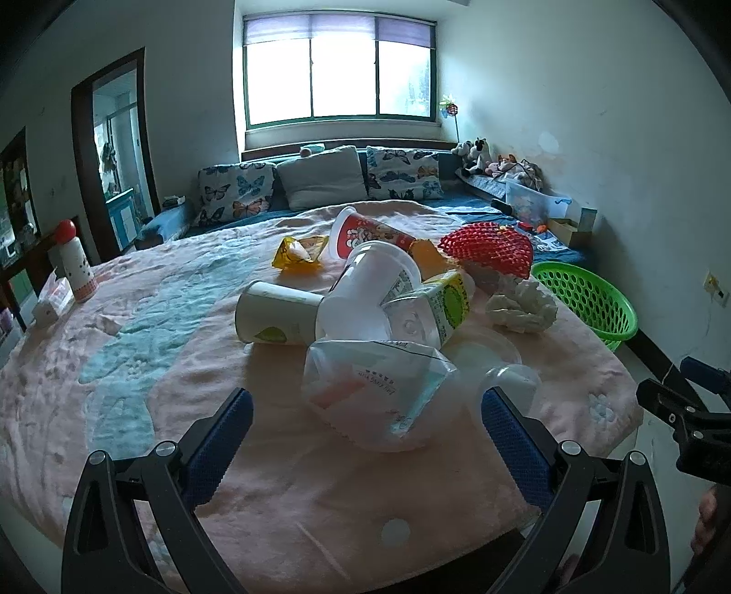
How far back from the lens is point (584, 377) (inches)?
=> around 9.6 in
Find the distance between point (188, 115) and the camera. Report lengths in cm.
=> around 145.1 cm
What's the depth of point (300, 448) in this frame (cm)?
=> around 20.3 cm
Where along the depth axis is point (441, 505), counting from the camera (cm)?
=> around 16.2 cm
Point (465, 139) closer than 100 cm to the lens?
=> no
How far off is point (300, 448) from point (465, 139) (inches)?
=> around 115.0 in
